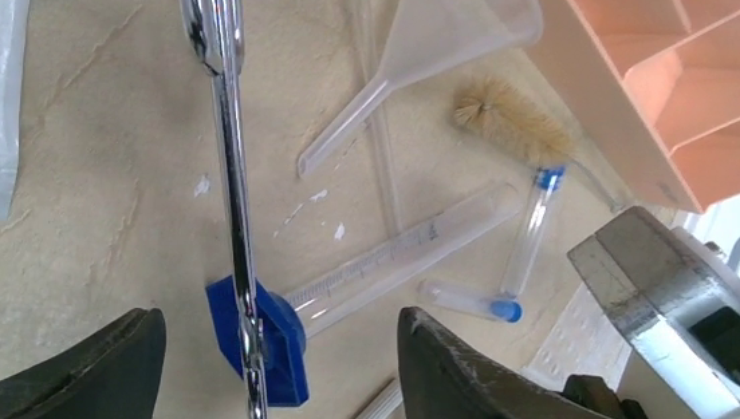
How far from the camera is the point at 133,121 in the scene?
186mm

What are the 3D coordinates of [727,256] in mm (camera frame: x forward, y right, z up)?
(534, 310, -42)

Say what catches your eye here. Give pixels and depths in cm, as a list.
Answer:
- blue-based measuring cylinder [402, 252]: 28.7 cm
- brush [510, 125]: 31.8 cm

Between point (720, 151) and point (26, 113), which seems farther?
point (720, 151)

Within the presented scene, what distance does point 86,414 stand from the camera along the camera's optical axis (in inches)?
3.55

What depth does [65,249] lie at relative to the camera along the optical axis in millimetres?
180

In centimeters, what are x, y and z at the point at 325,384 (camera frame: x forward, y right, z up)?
(27.3, -2.2, -8.4)

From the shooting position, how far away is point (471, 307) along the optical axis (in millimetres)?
335

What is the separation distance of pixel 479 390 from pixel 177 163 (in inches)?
5.71

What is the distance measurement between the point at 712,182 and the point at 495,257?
7.15 inches

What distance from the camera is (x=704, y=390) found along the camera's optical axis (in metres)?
0.130

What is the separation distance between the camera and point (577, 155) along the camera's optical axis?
1.208ft

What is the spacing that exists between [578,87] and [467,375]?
26.0cm

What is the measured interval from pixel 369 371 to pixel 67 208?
172 millimetres

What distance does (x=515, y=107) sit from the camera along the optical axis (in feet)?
1.037

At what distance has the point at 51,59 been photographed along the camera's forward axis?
166 mm

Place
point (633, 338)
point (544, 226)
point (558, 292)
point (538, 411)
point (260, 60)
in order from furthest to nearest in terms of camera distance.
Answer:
point (558, 292) → point (544, 226) → point (260, 60) → point (633, 338) → point (538, 411)

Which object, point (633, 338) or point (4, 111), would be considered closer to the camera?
point (633, 338)
